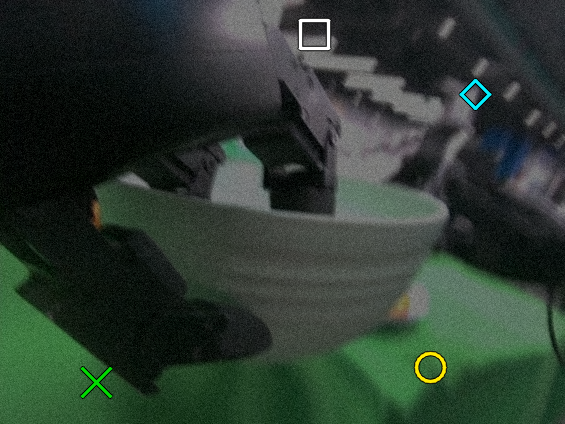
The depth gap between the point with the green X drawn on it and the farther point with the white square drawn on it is 5.07 m.
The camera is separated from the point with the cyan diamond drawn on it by 5.26 m.
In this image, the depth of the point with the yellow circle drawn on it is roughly 0.36 m.
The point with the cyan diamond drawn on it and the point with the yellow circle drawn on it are 5.95 m apart.
